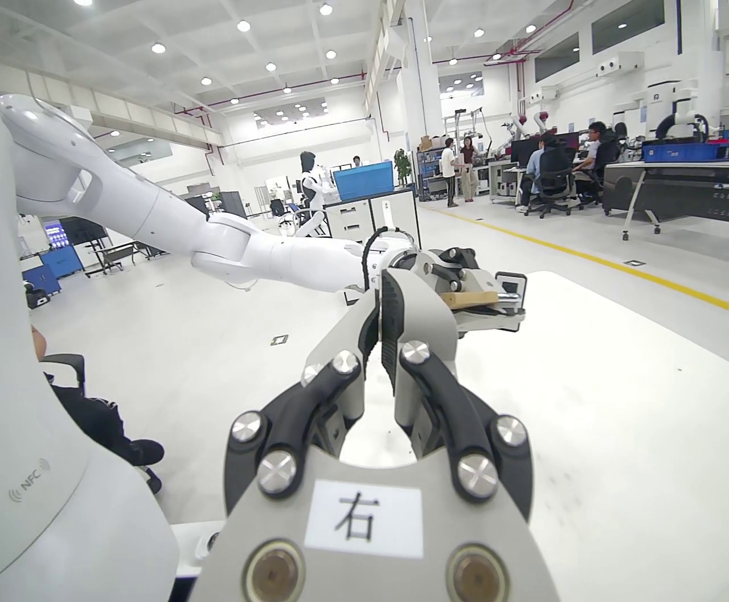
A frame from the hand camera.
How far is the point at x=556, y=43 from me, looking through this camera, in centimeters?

I'd estimate 536.6 centimeters.

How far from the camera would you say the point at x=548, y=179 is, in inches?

The camera is 153.0 inches from the point at x=548, y=179.

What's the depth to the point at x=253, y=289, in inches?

138.0 inches from the camera.

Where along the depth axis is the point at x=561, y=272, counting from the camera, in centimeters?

223.3 centimeters from the camera.

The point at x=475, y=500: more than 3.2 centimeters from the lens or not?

Yes.

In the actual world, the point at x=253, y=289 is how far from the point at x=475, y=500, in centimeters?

Around 375.7 centimeters.

